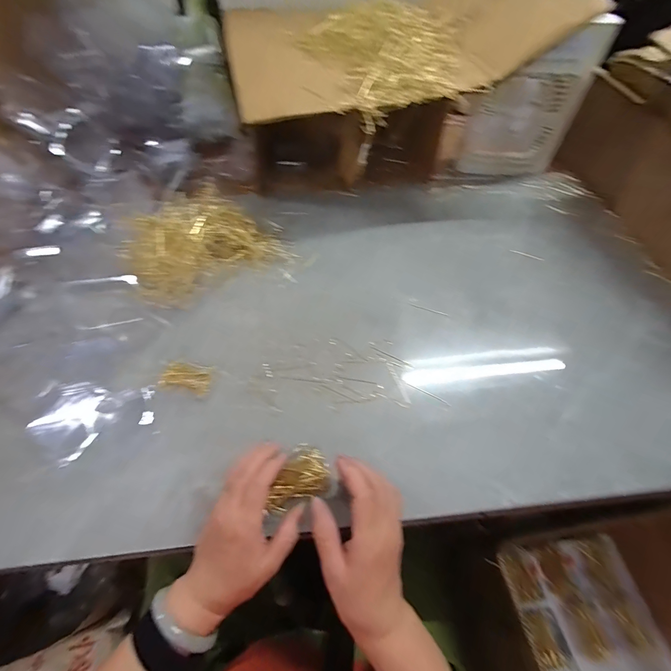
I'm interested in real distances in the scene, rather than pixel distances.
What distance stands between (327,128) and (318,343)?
52.7 cm

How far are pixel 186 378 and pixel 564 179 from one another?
841 millimetres

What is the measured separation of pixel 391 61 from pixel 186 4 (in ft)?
1.576

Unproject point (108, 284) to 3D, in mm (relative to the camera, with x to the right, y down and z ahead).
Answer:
(-328, -74, 484)

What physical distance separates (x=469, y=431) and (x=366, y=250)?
32.9 cm

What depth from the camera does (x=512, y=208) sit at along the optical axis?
646 mm

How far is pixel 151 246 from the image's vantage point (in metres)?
0.497

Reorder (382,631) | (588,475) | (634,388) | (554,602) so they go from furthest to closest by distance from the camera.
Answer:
1. (554,602)
2. (634,388)
3. (588,475)
4. (382,631)

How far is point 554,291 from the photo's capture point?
553mm

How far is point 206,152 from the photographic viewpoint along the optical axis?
0.713 meters

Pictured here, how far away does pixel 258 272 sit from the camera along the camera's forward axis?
0.529 m

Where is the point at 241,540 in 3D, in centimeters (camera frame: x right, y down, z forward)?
(-8.4, 18.3, 30.0)

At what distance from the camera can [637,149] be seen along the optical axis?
0.615 m

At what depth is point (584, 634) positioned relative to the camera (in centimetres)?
56.1

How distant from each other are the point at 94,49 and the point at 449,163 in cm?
74.2

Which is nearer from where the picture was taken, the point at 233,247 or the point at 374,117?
the point at 374,117

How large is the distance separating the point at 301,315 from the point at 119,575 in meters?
0.520

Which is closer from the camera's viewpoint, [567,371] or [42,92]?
[567,371]

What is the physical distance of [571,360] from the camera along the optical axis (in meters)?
0.457

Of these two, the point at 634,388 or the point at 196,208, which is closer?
the point at 634,388

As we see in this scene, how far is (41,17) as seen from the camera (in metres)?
0.651

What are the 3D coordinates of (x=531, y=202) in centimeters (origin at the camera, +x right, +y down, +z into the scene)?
(38.3, -26.0, 65.5)

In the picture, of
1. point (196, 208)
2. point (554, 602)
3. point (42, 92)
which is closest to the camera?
point (196, 208)
